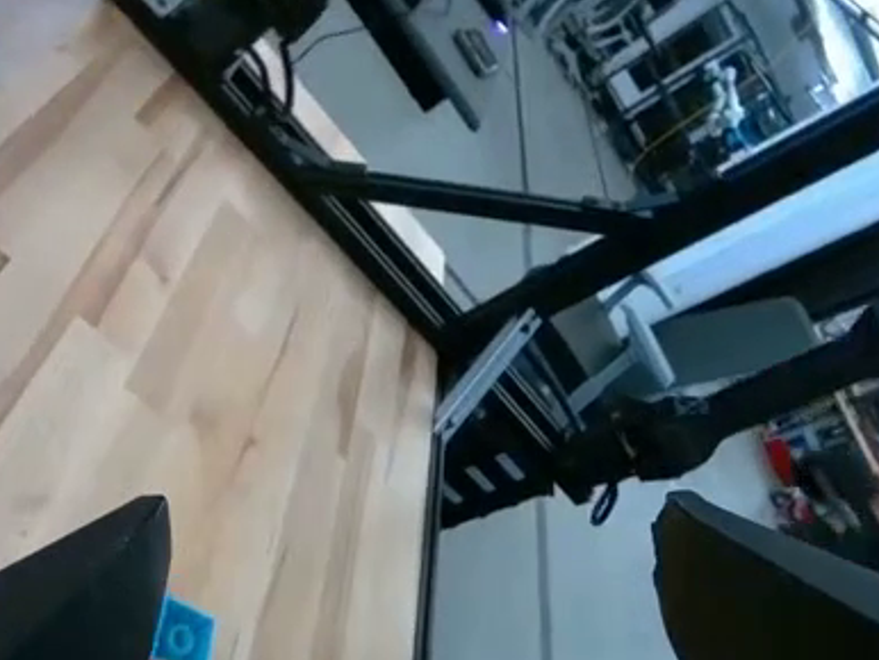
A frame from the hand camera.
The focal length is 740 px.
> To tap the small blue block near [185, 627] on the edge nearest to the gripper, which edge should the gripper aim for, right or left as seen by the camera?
Right.
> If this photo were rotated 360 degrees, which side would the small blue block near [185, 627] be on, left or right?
Left.
